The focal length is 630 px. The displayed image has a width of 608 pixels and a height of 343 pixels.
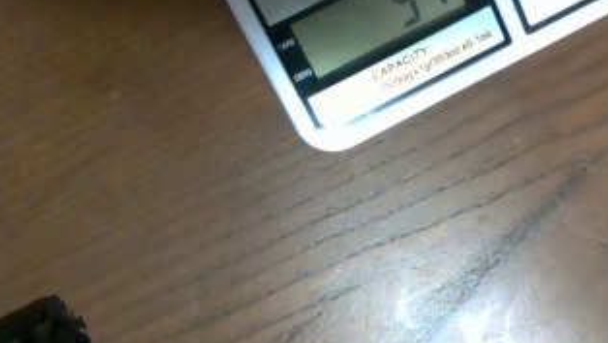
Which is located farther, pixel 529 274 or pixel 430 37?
pixel 529 274

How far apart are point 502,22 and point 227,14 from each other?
0.088m

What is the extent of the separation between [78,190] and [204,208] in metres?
0.040

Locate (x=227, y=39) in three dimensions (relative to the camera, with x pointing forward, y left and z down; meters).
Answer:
(0.206, 0.024, -0.043)

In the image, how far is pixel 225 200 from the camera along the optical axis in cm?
21.6

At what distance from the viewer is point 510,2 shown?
0.187 m

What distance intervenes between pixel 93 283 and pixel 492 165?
140 mm

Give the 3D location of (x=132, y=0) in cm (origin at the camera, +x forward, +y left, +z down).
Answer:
(20.4, 5.3, -5.4)

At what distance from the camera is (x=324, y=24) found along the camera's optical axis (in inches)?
7.33

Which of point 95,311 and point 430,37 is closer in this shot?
point 430,37

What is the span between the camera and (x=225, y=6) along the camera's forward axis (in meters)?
0.204

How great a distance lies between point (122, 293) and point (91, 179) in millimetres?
39

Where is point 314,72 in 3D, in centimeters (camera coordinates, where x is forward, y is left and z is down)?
(19.0, -0.4, -3.0)

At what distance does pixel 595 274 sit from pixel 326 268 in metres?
0.099

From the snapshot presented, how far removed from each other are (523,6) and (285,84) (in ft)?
0.257

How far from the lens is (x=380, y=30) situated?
0.188 metres

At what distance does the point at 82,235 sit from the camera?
21.8cm

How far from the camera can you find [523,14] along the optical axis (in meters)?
0.188

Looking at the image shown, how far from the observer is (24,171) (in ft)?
0.702

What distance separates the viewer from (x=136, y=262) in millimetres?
220

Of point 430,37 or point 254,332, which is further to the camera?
point 254,332
